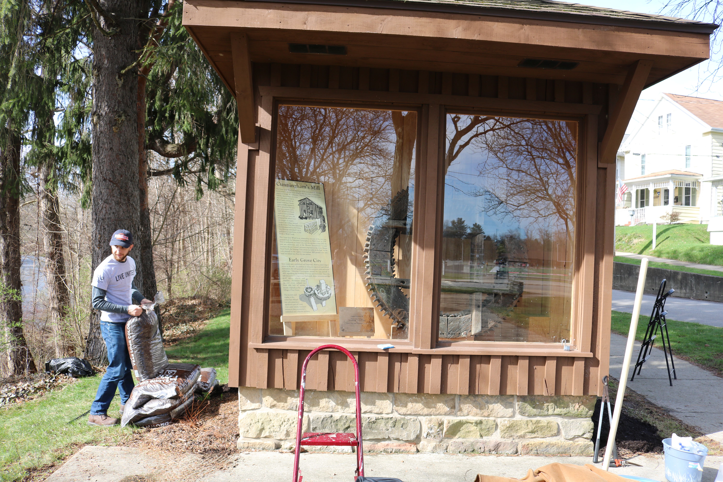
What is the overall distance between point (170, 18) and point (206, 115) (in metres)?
1.86

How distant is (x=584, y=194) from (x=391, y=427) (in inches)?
99.8

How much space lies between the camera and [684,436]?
4395mm

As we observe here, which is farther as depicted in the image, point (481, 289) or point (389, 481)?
point (481, 289)

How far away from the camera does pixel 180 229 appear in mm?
14992

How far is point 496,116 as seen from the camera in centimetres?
421

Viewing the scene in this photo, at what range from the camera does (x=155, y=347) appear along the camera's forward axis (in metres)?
4.57

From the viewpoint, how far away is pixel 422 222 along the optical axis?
4008 millimetres

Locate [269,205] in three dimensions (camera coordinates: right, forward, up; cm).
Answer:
(-76, 403, 30)

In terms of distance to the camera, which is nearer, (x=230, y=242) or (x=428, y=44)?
(x=428, y=44)

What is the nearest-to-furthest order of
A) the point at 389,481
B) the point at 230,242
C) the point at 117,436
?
the point at 389,481, the point at 117,436, the point at 230,242

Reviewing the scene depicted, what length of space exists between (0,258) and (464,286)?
941 cm

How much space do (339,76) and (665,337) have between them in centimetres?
913

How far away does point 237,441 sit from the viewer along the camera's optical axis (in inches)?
158

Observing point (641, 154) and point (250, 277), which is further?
point (641, 154)

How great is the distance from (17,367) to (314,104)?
7462 millimetres

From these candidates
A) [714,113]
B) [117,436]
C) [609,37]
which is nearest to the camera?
[609,37]

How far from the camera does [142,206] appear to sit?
8.94 metres

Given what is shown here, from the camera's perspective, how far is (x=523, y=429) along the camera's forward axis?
13.2ft

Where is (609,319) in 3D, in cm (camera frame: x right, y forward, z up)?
(208, 408, -66)

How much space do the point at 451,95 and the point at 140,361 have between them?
3.64 m

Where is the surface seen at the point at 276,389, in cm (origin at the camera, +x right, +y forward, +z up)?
(-69, 395, -121)

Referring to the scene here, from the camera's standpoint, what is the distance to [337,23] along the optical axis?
10.7 feet
